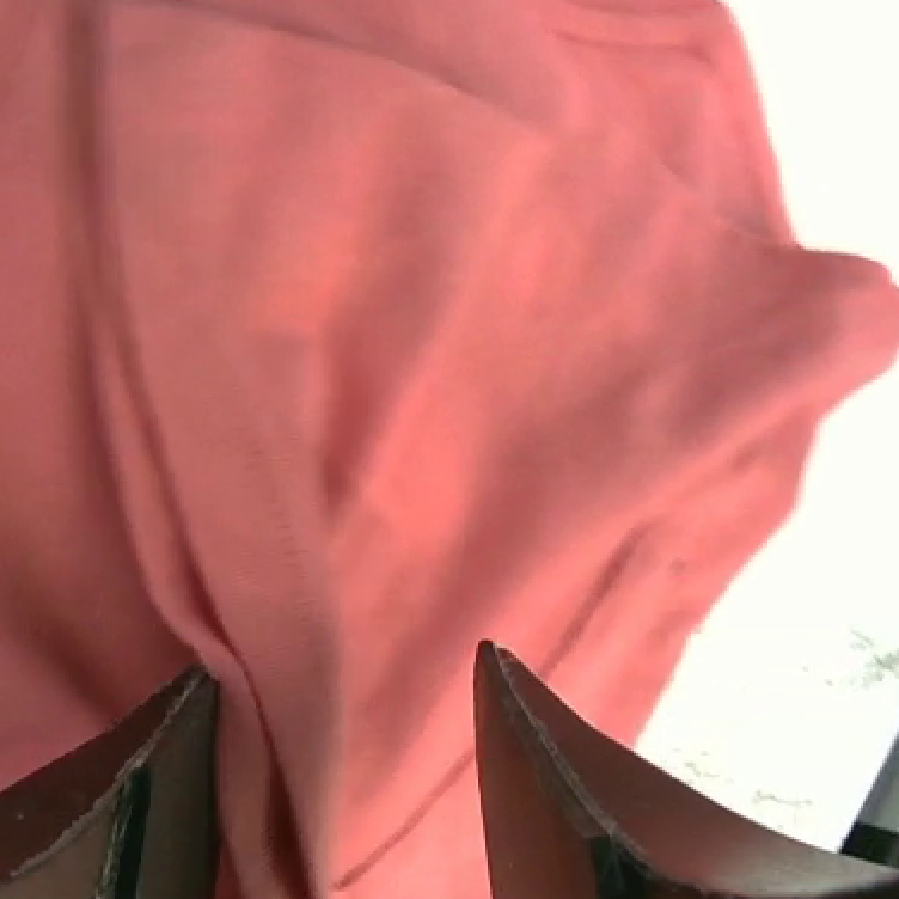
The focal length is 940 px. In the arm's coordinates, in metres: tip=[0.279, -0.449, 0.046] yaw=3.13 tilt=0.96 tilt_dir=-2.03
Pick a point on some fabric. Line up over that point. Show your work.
Fabric: pixel (68, 338)
Where the gripper would land: (268, 645)
Offset right in the image ≈ -0.035 m
Offset up in the image ≈ 0.055 m
Image right, in the arm's axes = (cos(yaw), sin(yaw)) = (cos(3.13), sin(3.13)) = (-1.000, 0.012)
Image up, in the arm's axes = (-sin(yaw), cos(yaw)) = (-0.012, -1.000)
Move = offset right × image right + offset up × image up = -0.035 × (-1.000, 0.012) + 0.055 × (-0.012, -1.000) = (0.034, -0.055) m
Goal = tip + move = (0.279, -0.449) + (0.034, -0.055) = (0.313, -0.504) m
Distance to move = √(0.034² + (-0.055)²) = 0.065 m
Lined up to begin with (within 0.02 m)? 0.065 ≥ 0.02, so no
